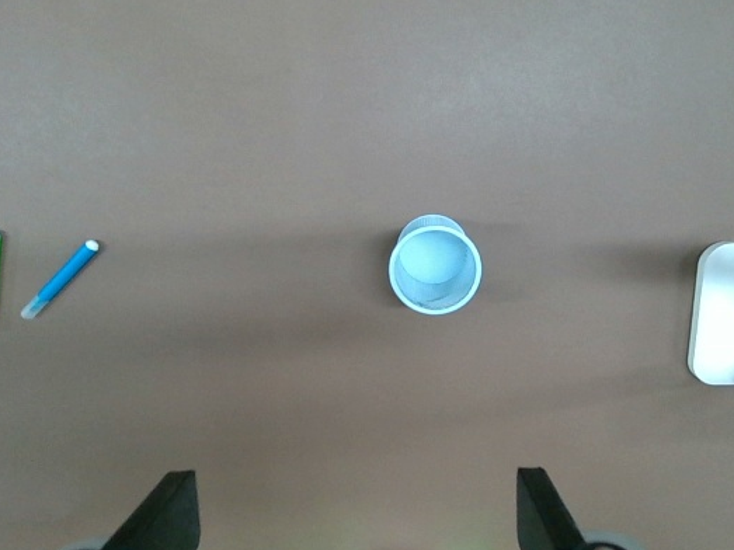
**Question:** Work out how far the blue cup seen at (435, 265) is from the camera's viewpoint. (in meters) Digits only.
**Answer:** 0.617

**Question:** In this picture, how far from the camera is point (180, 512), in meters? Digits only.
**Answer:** 0.139

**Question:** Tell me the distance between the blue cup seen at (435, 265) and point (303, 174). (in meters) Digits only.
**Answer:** 0.181

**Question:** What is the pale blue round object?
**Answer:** A cup.

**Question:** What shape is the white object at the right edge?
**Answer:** It looks like a rectangle with rounded corners, partly cut off by the photo's edge.

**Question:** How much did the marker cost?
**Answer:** I can't tell the marker's price from a photo.

